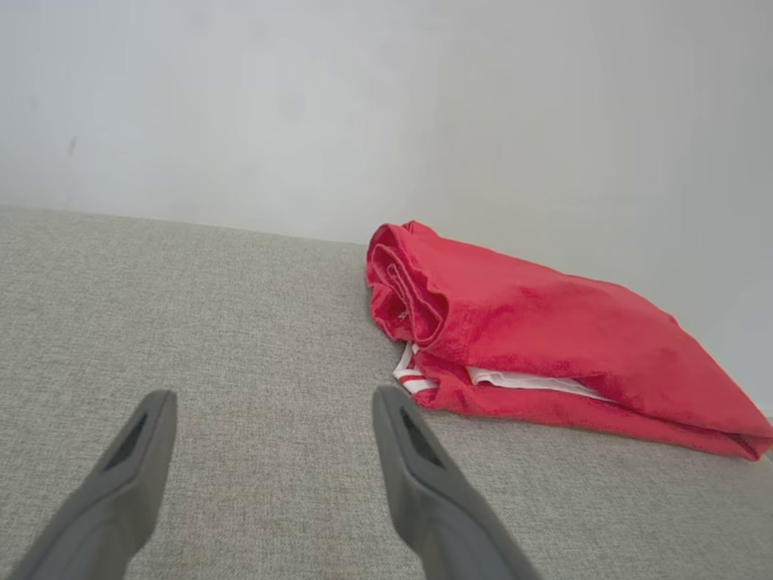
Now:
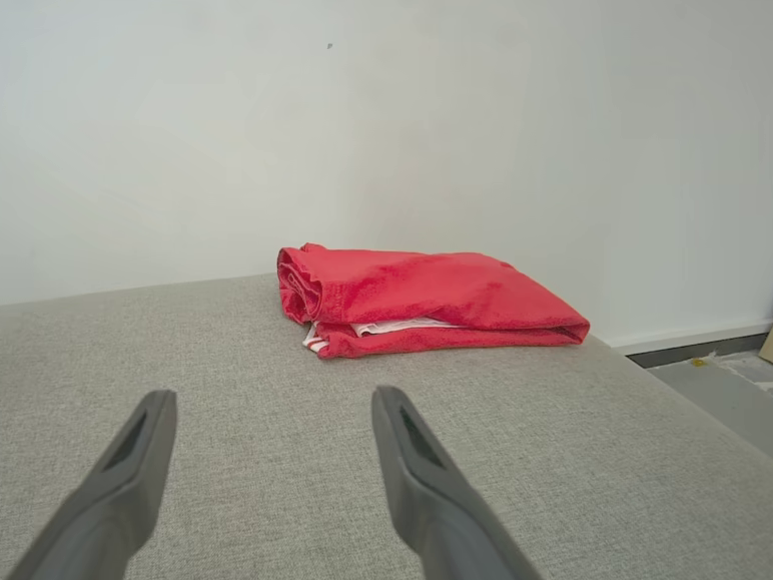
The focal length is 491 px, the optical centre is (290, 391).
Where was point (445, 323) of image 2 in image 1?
[593, 392]
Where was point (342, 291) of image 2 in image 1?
[473, 318]
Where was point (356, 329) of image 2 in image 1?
[474, 373]
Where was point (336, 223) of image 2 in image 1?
[439, 196]
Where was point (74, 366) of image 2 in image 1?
[77, 331]
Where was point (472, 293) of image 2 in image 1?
[639, 359]
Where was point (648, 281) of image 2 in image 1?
[763, 350]
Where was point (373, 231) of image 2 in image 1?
[479, 216]
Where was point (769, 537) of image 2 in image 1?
out of view
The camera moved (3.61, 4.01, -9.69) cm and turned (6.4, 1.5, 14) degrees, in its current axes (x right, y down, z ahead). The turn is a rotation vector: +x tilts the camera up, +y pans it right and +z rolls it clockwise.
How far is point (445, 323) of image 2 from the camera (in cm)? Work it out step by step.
In image 1: (593, 392)
Lens distortion: small
Without the rotation = (593, 392) rotated by (-6.4, -1.5, -14) degrees = (573, 375)
Parallax in x = 573 - 445 = 128 px
Pixels from centre = 573 - 290 = 283 px
Depth = (focal length * move right - pixels from centre * move ahead) / parallax = (491 * 3.61 - 283 * (-9.69)) / 128 = (1772.51 - (-2742.27)) / 128 = 4514.78 / 128 = 35.3 cm
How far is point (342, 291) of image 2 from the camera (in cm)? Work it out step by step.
In image 1: (473, 318)
Lens distortion: small
Without the rotation = (473, 318) rotated by (-6.4, -1.5, -14) degrees = (440, 334)
Parallax in x = 440 - 342 = 98 px
Pixels from centre = 440 - 290 = 150 px
Depth = (focal length * move right - pixels from centre * move ahead) / parallax = (491 * 3.61 - 150 * (-9.69)) / 98 = (1772.51 - (-1453.5)) / 98 = 3226.01 / 98 = 32.9 cm
